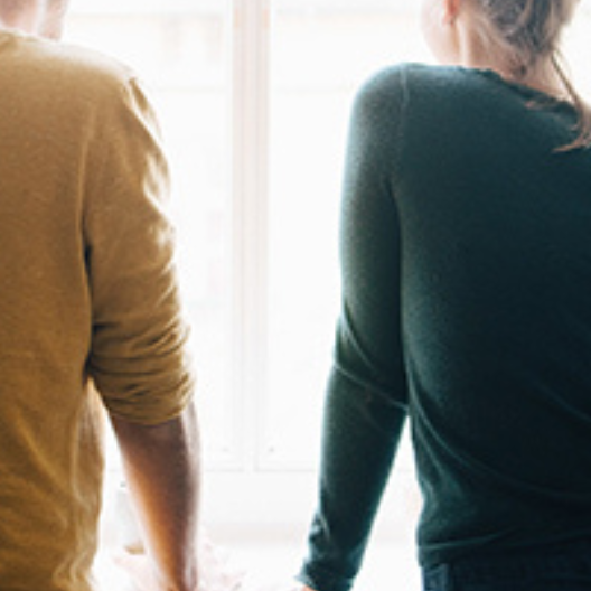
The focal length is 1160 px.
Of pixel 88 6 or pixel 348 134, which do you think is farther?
pixel 88 6

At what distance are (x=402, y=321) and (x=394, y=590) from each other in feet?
1.71

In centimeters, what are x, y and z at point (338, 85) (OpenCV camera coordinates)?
(7, -33, 181)

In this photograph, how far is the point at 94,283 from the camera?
100cm

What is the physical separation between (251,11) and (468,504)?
3.02 feet

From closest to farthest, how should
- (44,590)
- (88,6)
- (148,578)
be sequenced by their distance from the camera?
1. (44,590)
2. (148,578)
3. (88,6)

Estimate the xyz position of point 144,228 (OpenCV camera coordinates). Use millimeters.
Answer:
(-131, -58, 1005)

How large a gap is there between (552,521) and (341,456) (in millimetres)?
239

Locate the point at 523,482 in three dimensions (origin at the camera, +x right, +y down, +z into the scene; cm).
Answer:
(21, 17, 109)

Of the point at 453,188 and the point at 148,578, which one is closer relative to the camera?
the point at 453,188

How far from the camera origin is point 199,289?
5.95 ft

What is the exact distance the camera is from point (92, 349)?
1.06 meters

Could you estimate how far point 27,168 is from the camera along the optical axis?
3.11 ft

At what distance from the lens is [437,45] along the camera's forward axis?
1249mm

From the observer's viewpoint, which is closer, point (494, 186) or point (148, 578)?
point (494, 186)

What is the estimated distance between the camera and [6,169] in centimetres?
94

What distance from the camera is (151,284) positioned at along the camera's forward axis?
40.3 inches

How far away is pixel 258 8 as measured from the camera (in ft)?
5.71

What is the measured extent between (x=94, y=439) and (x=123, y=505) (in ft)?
1.65

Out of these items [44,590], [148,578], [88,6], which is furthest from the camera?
[88,6]

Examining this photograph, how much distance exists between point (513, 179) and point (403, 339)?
0.20 m

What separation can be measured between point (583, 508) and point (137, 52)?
1025 mm

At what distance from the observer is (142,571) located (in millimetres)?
1451
